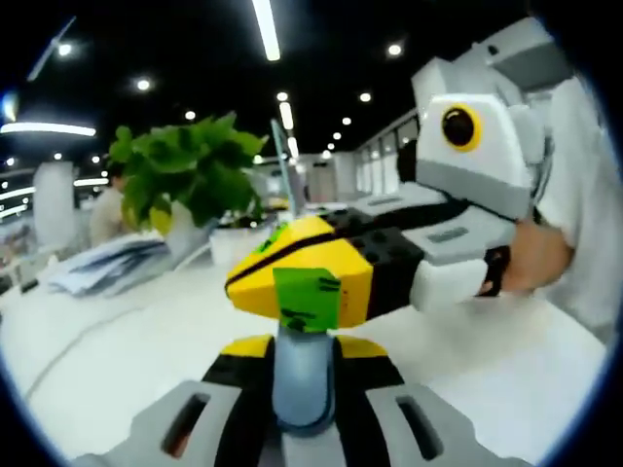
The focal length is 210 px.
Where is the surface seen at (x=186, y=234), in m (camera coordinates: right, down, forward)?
(-0.234, -0.011, 0.338)

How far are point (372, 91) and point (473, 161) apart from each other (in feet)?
13.837

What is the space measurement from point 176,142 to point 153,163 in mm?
74

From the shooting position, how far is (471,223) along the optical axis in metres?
0.071

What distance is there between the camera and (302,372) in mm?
65

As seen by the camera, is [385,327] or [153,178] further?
[153,178]

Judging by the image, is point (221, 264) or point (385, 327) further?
point (221, 264)

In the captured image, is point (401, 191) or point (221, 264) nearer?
point (401, 191)

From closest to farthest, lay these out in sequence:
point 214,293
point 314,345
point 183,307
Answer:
point 314,345, point 183,307, point 214,293

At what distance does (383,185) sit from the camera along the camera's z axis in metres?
5.026

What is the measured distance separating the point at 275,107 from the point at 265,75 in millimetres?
1245

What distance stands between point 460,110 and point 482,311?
16.1 centimetres

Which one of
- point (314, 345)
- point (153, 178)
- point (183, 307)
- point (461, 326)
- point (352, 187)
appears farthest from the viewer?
point (352, 187)

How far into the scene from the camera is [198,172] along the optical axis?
260 millimetres

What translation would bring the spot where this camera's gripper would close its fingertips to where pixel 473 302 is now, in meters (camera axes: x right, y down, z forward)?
(0.157, 0.008, 0.024)

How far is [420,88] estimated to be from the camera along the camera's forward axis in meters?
2.030

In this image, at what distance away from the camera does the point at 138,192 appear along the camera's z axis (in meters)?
0.254

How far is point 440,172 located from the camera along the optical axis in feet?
0.331

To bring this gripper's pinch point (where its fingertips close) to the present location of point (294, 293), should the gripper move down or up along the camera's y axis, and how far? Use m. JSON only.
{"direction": "up", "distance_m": 0.036}

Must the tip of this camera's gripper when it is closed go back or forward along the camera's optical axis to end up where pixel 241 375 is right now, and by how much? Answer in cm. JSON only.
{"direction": "back", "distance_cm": 5.8}

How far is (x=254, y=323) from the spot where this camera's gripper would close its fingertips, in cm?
5.9

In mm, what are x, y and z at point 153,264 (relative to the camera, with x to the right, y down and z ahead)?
(-289, 43, 297)

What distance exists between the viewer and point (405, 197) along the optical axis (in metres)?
0.111

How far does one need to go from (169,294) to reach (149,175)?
0.192 meters

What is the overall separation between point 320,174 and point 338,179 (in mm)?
578

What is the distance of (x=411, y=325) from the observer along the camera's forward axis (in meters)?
0.138

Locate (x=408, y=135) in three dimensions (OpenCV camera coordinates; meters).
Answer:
(2.001, -2.181, 3.595)
